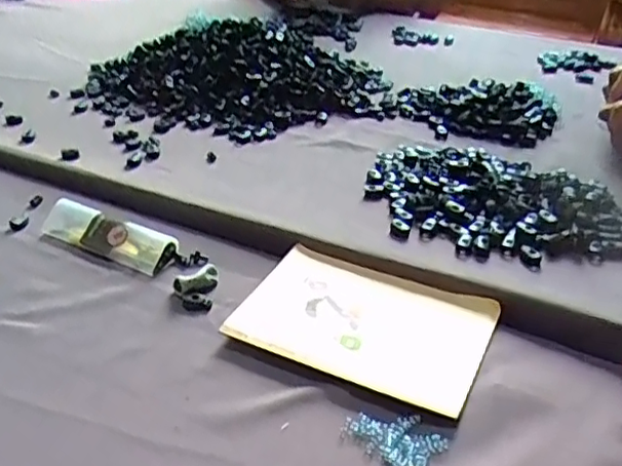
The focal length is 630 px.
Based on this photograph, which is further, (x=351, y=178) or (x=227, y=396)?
(x=351, y=178)

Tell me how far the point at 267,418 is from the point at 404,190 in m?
0.322

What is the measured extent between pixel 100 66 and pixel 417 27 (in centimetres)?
66.5

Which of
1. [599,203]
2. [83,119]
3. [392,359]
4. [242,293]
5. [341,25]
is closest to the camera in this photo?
[392,359]

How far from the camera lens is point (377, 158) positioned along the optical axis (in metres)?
0.787

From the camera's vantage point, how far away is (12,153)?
81.5cm

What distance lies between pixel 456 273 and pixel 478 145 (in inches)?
10.65

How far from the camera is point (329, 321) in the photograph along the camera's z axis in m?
0.556

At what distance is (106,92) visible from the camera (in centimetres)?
98.5

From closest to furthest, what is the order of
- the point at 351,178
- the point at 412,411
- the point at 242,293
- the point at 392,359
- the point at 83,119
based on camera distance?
the point at 412,411
the point at 392,359
the point at 242,293
the point at 351,178
the point at 83,119

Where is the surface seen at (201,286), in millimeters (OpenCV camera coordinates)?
(-105, 52, 607)

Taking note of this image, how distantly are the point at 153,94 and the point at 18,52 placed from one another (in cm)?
44.3

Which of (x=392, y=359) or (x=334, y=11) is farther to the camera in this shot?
(x=334, y=11)

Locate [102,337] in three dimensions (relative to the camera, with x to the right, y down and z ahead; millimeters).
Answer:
(-181, 90, 549)

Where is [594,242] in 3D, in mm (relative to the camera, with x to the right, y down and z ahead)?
(279, 10, 624)

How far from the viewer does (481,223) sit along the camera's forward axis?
25.66 inches

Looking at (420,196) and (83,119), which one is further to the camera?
(83,119)

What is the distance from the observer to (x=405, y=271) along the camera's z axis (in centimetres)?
60.3

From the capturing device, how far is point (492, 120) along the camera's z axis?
86.0 cm

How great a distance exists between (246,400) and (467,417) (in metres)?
0.170

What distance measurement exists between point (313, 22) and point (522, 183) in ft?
2.685

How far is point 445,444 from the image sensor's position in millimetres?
455

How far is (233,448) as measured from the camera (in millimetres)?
460
